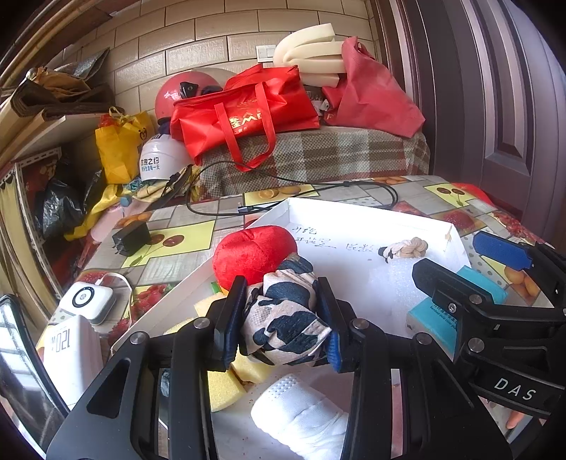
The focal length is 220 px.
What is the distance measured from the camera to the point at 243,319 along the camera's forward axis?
3.46 inches

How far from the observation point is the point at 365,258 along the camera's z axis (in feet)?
0.80

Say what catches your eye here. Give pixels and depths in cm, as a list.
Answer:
- cow-print cloth (283, 318): 8.1 cm
- white tray (353, 208): 27.7 cm
- white roll (300, 418): 8.2 cm

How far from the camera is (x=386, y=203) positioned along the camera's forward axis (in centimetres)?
38.7

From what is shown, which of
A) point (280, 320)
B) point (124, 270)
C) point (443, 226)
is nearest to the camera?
point (280, 320)

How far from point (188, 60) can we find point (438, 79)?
945 mm

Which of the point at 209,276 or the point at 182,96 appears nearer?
the point at 209,276

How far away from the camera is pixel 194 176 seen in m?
0.61

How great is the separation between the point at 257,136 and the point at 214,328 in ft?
1.70

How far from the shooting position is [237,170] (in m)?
0.56

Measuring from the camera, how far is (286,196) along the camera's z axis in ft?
1.46

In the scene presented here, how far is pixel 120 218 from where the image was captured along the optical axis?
1.781 feet

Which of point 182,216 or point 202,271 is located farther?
point 182,216

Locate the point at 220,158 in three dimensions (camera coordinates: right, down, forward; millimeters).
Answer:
(-159, -195, 543)

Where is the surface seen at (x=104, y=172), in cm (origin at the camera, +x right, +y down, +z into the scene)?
(-61.9, -20.9, 56.2)

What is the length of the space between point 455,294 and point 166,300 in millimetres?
200

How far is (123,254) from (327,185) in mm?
445

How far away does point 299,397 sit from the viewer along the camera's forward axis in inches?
3.67
